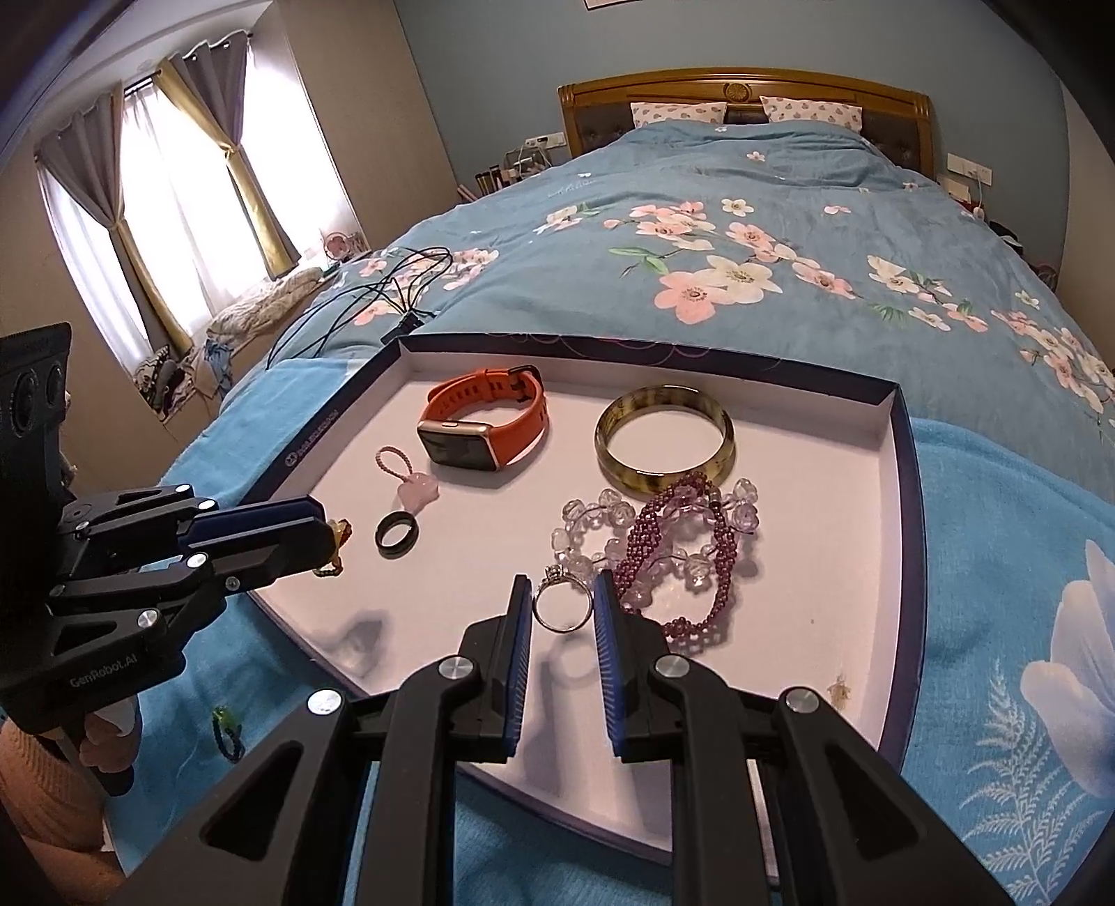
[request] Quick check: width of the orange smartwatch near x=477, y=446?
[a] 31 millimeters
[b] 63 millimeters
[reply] [b]
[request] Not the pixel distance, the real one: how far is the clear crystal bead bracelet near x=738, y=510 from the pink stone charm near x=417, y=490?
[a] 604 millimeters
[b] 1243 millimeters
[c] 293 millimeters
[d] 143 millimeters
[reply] [d]
